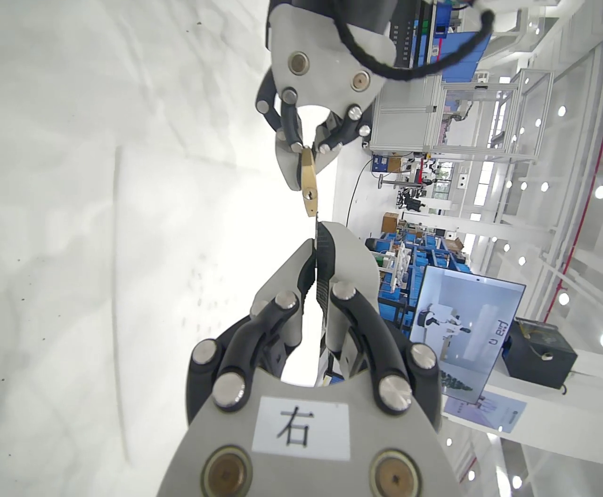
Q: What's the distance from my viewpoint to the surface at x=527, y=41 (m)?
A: Roughly 3.874 m.
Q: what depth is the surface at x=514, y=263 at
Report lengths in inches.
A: The surface at x=514, y=263 sits about 181.2 in away.
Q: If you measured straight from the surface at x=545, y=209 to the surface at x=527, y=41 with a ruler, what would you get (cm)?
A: Just about 331.9 cm.
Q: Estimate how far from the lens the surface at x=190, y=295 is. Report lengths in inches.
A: Maybe 8.7 in.
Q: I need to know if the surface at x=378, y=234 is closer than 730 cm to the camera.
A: yes
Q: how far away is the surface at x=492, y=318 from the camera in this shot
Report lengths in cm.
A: 170.5 cm or so.
